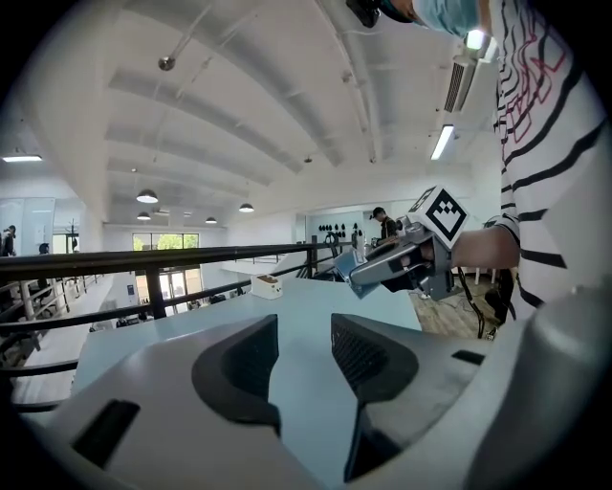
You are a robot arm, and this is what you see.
Check the photo: how much farther is the spot at 404,140 than the spot at 398,253 in m? Digits only.
Answer: 2.63
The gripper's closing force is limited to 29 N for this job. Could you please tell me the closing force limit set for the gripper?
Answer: 29 N
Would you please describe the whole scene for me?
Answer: A gripper's two dark jaws reach over a pale blue table beside black railings, with a small whitish container at the table's far side. On the right, a person in a white top with black stripes holds another gripper-like device with a black-and-white marker cube on it. Behind them is a large, bright indoor space with a white ceiling, hanging lamps, and another person in dark clothing and a cap.
Say which is more distant from the camera: the spot at 253,131 or the spot at 395,244.
Answer: spot at 253,131
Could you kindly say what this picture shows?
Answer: It shows a wide-angle view from a gripper over a light blue table in a bright white room, with a person in a striped top holding a similar device on the right.
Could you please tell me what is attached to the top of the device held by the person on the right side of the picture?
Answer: A cube with black-and-white markers
Which is nearer in depth, the tape @ 345,263 or the spot at 288,287?
Answer: tape @ 345,263
